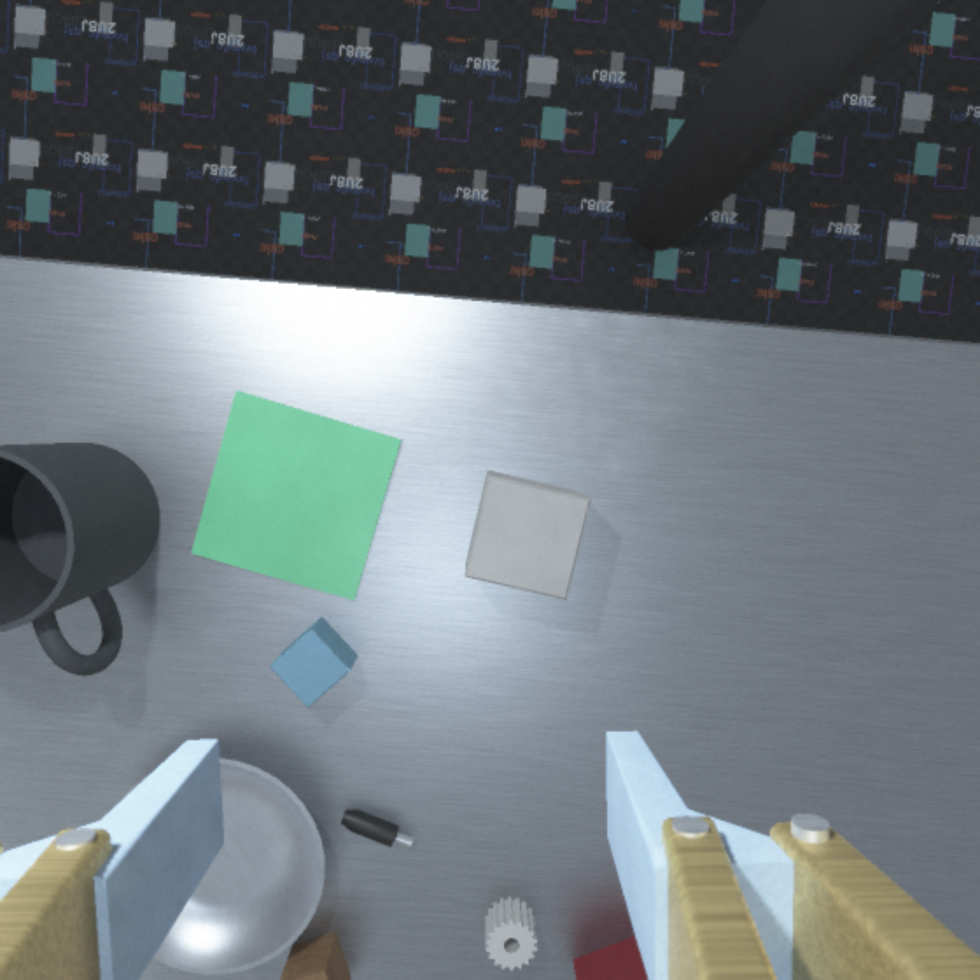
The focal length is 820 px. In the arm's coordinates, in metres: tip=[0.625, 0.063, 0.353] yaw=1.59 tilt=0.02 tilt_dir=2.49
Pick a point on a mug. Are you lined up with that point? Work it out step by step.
Mug: at (97, 539)
Going straight down, the gripper lands at: (457, 539)
Gap right in the image ≈ -0.166 m
Gap up in the image ≈ 0.013 m
Image right, in the arm's axes = (cos(yaw), sin(yaw)) = (cos(1.59), sin(1.59)) = (-0.019, 1.000)
Image up, in the arm's axes = (-sin(yaw), cos(yaw)) = (-1.000, -0.019)
Move = gap right * image right + gap up * image up = -0.166 * (-0.019, 1.000) + 0.013 * (-1.000, -0.019) = (-0.010, -0.166) m
Target = tip + move = (0.625, 0.063) + (-0.010, -0.166) = (0.615, -0.103) m
Length of the move = sqrt((-0.010)^2 + (-0.166)^2) = 0.166 m
Lined up (within 0.02 m)? 0.166 >= 0.02, so no
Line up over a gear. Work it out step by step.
Gear: at (510, 933)
Going straight down, the gripper lands at: (457, 539)
Gap right in the image ≈ 0.026 m
Gap up in the image ≈ -0.219 m
Image right, in the arm's axes = (cos(yaw), sin(yaw)) = (cos(1.59), sin(1.59)) = (-0.019, 1.000)
Image up, in the arm's axes = (-sin(yaw), cos(yaw)) = (-1.000, -0.019)
Move = gap right * image right + gap up * image up = 0.026 * (-0.019, 1.000) + (-0.219) * (-1.000, -0.019) = (0.219, 0.030) m
Target = tip + move = (0.625, 0.063) + (0.219, 0.030) = (0.844, 0.093) m
Length of the move = sqrt(0.219^2 + 0.030^2) = 0.221 m
Already lined up (within 0.02 m)? 0.221 >= 0.02, so no
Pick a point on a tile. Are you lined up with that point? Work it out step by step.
Tile: at (296, 496)
Going straight down, the gripper lands at: (457, 539)
Gap right in the image ≈ -0.089 m
Gap up in the image ≈ 0.026 m
Image right, in the arm's axes = (cos(yaw), sin(yaw)) = (cos(1.59), sin(1.59)) = (-0.019, 1.000)
Image up, in the arm's axes = (-sin(yaw), cos(yaw)) = (-1.000, -0.019)
Move = gap right * image right + gap up * image up = -0.089 * (-0.019, 1.000) + 0.026 * (-1.000, -0.019) = (-0.024, -0.089) m
Target = tip + move = (0.625, 0.063) + (-0.024, -0.089) = (0.601, -0.026) m
Length of the move = sqrt((-0.024)^2 + (-0.089)^2) = 0.092 m
Lined up (within 0.02 m)? 0.092 >= 0.02, so no
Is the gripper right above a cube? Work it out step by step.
Cube: at (527, 534)
Going straight down, the gripper lands at: (457, 539)
Gap right in the image ≈ 0.036 m
Gap up in the image ≈ 0.008 m
Image right, in the arm's axes = (cos(yaw), sin(yaw)) = (cos(1.59), sin(1.59)) = (-0.019, 1.000)
Image up, in the arm's axes = (-sin(yaw), cos(yaw)) = (-1.000, -0.019)
Move = gap right * image right + gap up * image up = 0.036 * (-0.019, 1.000) + 0.008 * (-1.000, -0.019) = (-0.009, 0.036) m
Target = tip + move = (0.625, 0.063) + (-0.009, 0.036) = (0.616, 0.099) m
Length of the move = sqrt((-0.009)^2 + 0.036^2) = 0.037 m
Lined up (within 0.02 m)? 0.037 >= 0.02, so no
